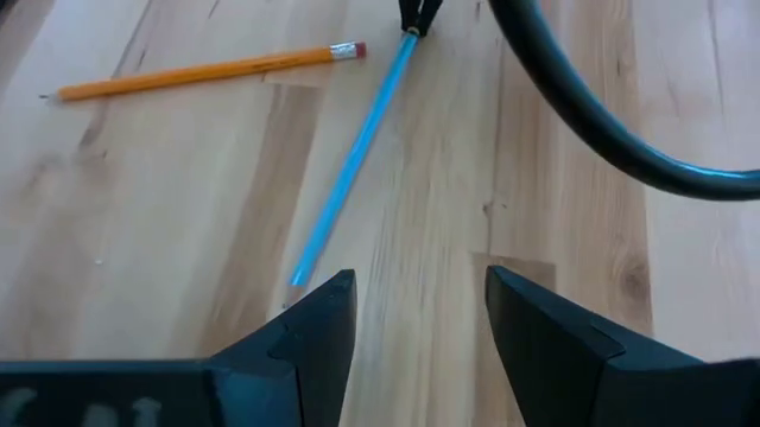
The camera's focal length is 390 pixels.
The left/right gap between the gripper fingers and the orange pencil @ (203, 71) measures 0.116 m to the left.
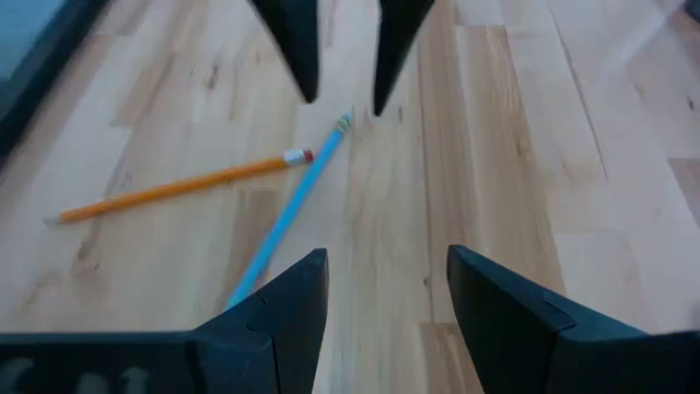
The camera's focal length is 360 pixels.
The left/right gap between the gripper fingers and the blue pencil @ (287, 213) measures 0.055 m to the left.
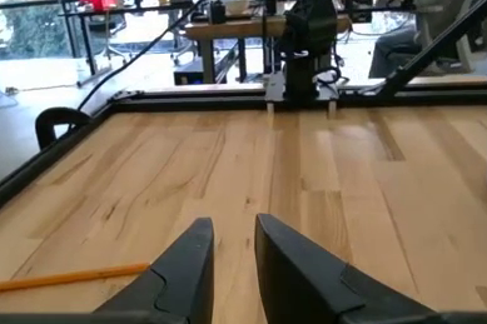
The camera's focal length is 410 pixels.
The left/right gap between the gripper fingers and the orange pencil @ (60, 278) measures 0.131 m to the left.
